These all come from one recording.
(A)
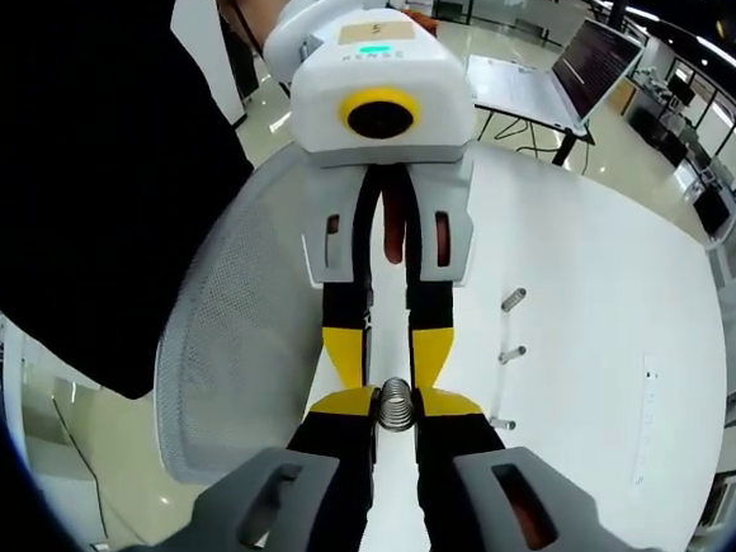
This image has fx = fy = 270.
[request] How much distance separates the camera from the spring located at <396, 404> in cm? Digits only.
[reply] 10.9
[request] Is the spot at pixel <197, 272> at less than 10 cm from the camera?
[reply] no
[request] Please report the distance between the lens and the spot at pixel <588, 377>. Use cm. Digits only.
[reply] 28.8
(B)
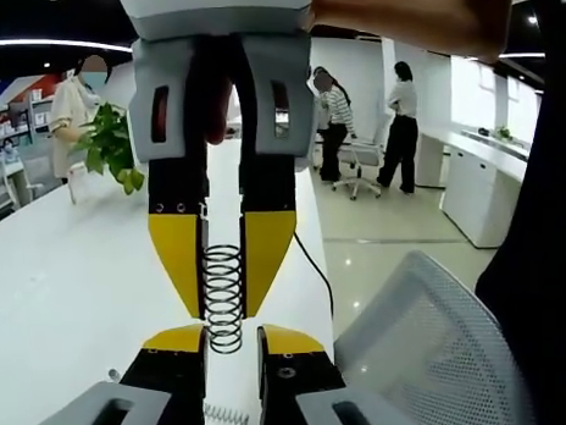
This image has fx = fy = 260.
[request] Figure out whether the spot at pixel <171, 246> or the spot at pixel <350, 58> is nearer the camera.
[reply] spot at pixel <171, 246>
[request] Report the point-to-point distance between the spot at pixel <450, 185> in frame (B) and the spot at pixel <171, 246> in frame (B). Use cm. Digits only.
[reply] 311.1
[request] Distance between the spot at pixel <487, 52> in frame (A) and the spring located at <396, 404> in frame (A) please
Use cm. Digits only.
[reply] 444.4
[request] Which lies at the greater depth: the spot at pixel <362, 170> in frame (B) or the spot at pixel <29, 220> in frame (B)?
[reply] spot at pixel <362, 170> in frame (B)
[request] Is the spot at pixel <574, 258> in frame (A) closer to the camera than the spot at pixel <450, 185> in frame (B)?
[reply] yes
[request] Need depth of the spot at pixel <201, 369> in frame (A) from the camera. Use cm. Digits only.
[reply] 24.4
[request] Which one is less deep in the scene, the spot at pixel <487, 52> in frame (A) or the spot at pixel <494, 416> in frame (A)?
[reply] spot at pixel <494, 416> in frame (A)
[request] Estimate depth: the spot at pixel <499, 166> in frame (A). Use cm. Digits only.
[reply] 48.8
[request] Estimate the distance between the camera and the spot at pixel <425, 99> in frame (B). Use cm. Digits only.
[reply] 379.4
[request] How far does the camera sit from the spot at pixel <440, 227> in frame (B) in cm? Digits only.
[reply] 234.2
